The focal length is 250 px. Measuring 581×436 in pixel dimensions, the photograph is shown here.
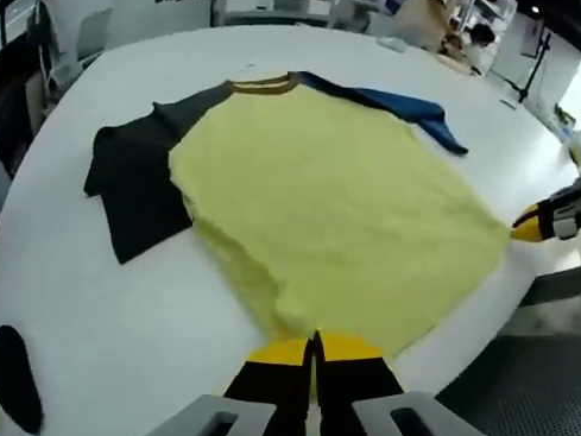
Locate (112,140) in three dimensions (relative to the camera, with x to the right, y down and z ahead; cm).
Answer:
(-19.7, -8.4, 21.6)

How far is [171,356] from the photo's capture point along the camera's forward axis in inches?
4.60

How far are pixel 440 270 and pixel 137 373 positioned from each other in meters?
0.227

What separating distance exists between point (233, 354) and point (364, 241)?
0.391 ft

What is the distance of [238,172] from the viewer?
20.3cm

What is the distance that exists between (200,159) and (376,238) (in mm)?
160

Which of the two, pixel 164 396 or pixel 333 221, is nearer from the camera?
pixel 164 396

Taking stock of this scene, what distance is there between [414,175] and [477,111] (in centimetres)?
58.0

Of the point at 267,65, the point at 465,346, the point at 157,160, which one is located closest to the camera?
the point at 465,346

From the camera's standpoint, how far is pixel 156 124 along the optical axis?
24.1 centimetres

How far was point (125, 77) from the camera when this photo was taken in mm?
361

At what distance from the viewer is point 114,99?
29.9cm

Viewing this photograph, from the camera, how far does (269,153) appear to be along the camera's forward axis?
8.71 inches

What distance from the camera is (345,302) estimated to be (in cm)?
15.2

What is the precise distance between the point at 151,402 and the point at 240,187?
0.540ft

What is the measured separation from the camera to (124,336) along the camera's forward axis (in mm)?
117

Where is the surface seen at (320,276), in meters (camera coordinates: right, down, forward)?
(0.019, 0.038, 0.160)

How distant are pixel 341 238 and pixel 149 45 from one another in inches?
31.90

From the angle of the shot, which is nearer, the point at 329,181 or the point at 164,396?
the point at 164,396

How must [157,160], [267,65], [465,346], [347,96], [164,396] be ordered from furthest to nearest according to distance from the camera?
[267,65] → [347,96] → [157,160] → [465,346] → [164,396]

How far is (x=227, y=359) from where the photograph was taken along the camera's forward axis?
4.81 inches

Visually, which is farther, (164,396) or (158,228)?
(158,228)

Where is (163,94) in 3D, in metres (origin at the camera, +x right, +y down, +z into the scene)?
(-0.194, -0.184, 0.311)
